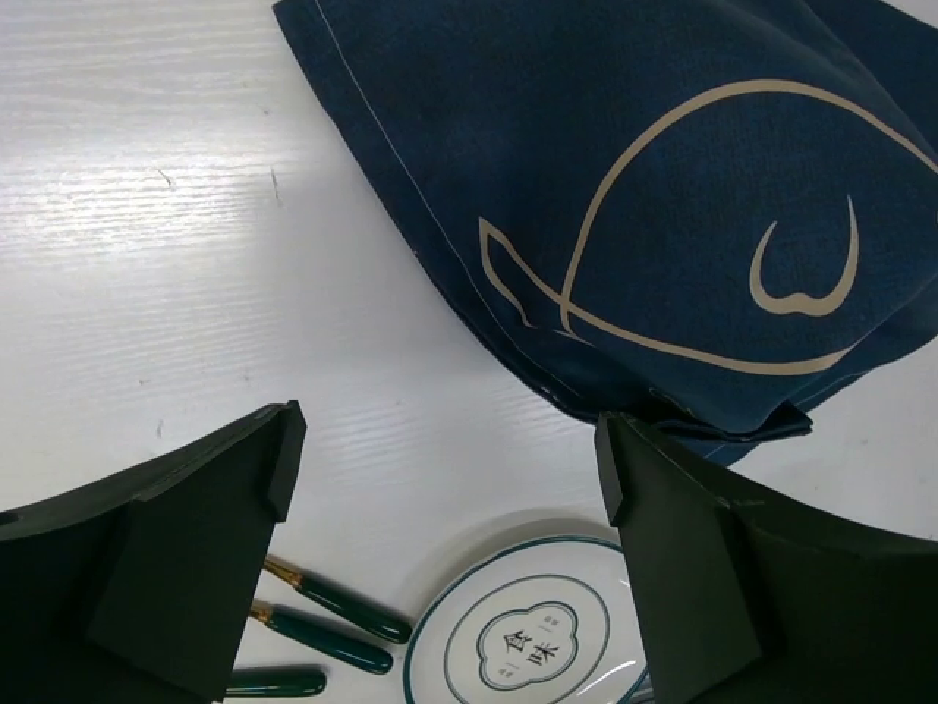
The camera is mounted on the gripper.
Operator: I need to center on the white plate at [535, 627]. Shift left or right?
Robot: Right.
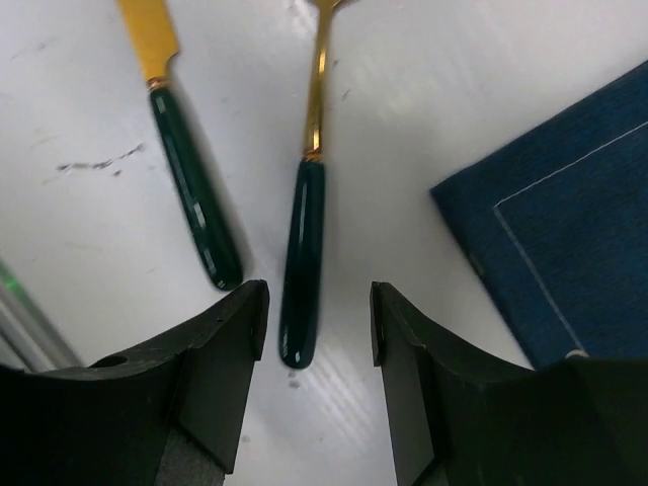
Operator: I need to center on the gold-bladed knife at [147, 19]. Shift left or right?
Robot: Left.
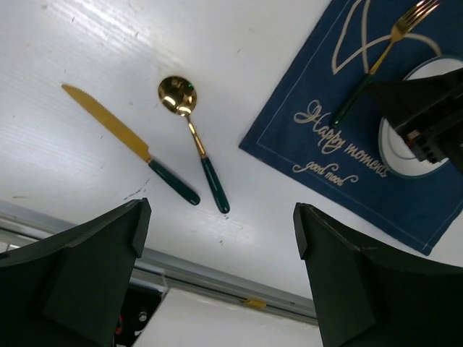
Operator: I need to center on the knife at [92, 106]. Shift left or right?
Robot: Left.
